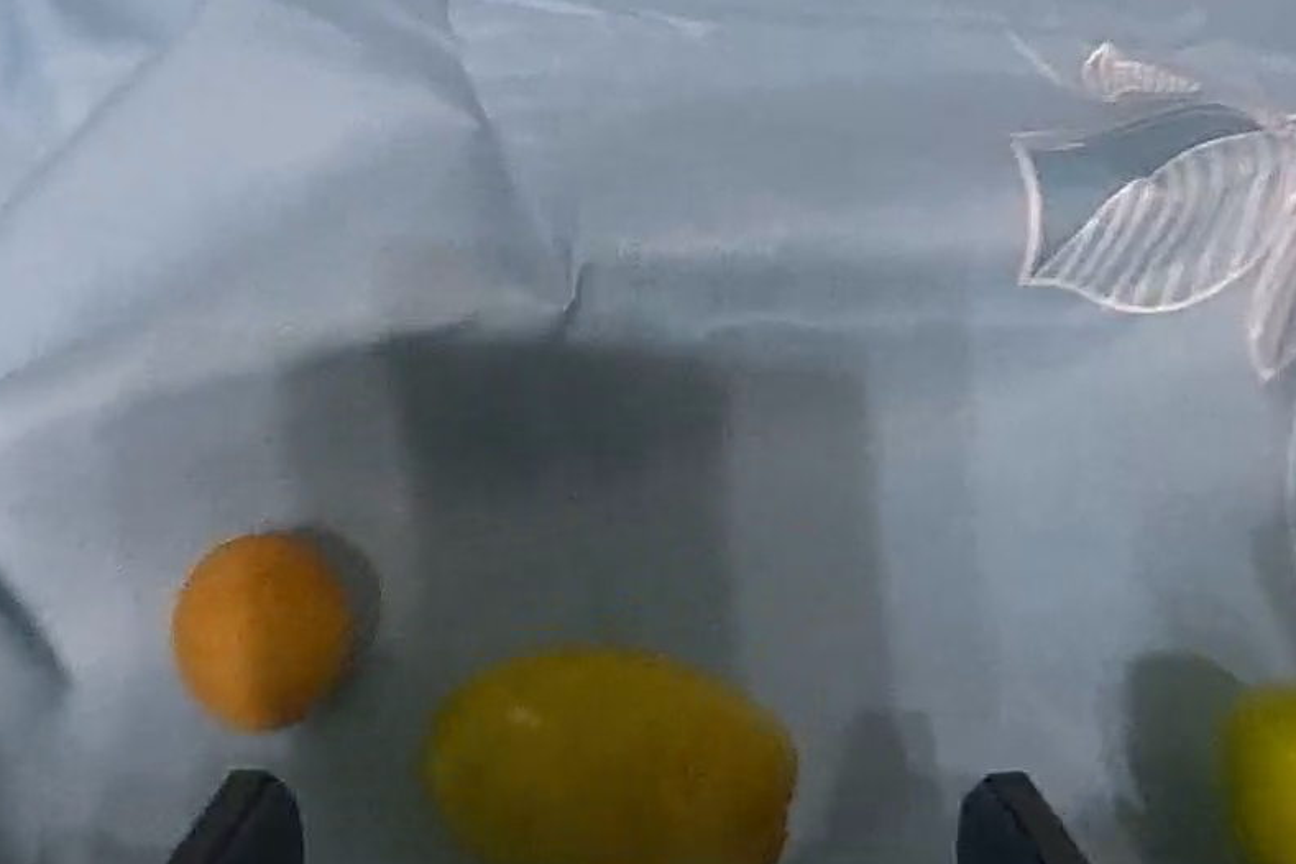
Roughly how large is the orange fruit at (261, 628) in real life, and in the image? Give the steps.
True span ≈ 2.6 cm
Edges: (228, 540), (298, 723)
Span in pixels = sqrt((298 - 228)^2 + (723 - 540)^2) = 196 px
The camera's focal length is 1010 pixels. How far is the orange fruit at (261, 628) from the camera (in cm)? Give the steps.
Depth = focal length * true span / span in pixels = 1010 * 2.6 / 196 = 13.4 cm
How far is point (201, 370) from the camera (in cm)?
13.0
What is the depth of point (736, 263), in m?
0.150
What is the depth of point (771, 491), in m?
0.159
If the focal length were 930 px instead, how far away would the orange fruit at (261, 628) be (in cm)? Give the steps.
Depth = focal length * true span / span in pixels = 930 * 2.6 / 196 = 12.3 cm
